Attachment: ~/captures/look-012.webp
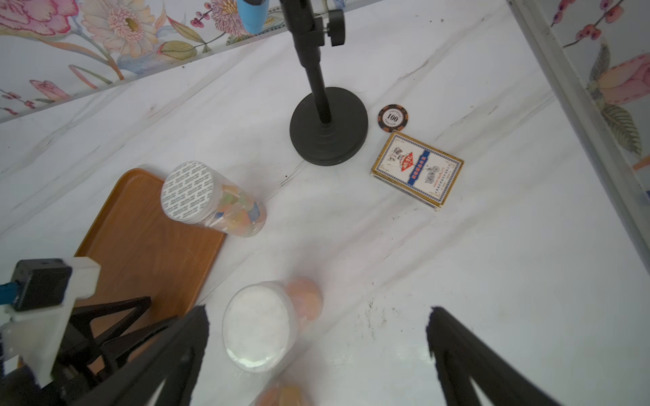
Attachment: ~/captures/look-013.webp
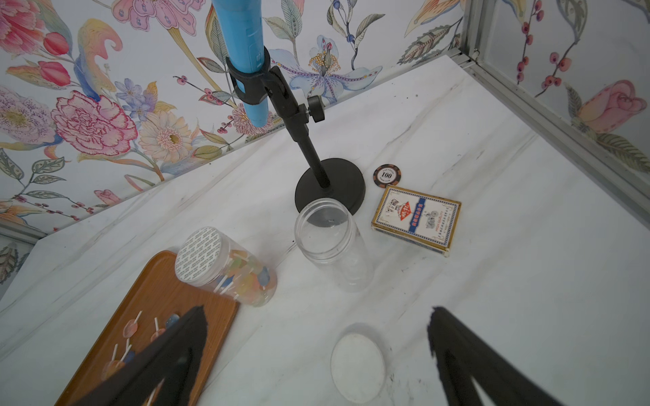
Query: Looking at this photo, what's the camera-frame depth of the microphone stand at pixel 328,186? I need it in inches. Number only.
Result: 13.3
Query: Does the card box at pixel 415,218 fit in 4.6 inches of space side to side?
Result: Yes.
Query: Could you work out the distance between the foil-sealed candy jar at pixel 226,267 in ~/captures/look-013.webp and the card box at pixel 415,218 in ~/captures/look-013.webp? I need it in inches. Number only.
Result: 8.6
